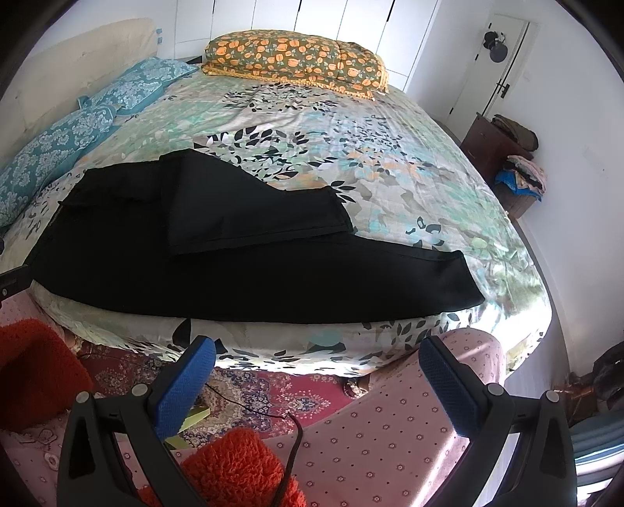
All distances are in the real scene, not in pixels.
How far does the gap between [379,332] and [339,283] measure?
0.094 m

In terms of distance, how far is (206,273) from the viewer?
1.046 ft

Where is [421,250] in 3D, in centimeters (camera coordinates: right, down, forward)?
(20.4, -3.4, 43.0)

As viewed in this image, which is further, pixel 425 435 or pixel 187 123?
pixel 187 123

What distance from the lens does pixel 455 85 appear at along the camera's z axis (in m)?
2.014

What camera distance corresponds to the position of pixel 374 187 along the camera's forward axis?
0.534 m

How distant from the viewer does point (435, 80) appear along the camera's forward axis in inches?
80.13

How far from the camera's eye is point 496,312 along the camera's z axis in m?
0.374

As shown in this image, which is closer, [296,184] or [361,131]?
[296,184]

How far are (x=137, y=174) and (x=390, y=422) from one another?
1.888 ft

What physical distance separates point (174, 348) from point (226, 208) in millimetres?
237

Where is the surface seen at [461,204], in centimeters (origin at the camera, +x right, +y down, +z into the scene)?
(41.3, -18.0, 57.3)

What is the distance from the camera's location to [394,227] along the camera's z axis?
0.457 metres

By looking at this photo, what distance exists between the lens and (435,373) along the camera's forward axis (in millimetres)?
89

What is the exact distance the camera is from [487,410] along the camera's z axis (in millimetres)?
54

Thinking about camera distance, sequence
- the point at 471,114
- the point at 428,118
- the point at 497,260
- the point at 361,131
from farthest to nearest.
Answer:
the point at 471,114
the point at 428,118
the point at 361,131
the point at 497,260

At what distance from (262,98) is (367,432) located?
106.7 cm

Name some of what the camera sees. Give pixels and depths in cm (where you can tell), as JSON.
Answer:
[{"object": "red patterned carpet", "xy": [273, 394], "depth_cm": 64.0}, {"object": "orange flowered pillow", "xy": [293, 54]}, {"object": "black pants", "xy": [241, 268], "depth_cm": 33.5}, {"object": "bed cover", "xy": [350, 156], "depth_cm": 59.4}]
